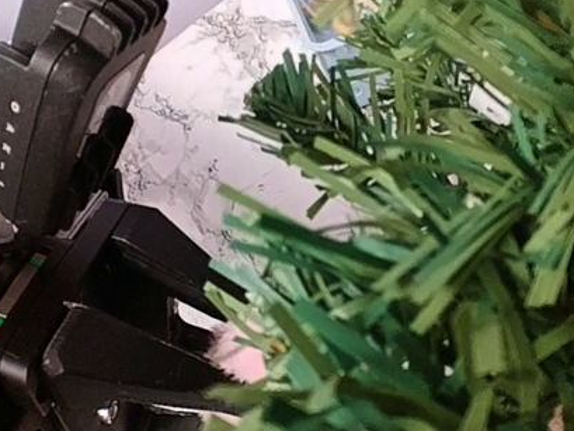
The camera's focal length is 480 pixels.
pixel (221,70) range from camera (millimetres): 517
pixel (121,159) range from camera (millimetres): 501
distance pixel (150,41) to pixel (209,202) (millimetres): 322
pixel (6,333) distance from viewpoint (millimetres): 108
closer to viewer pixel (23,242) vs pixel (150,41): pixel (150,41)
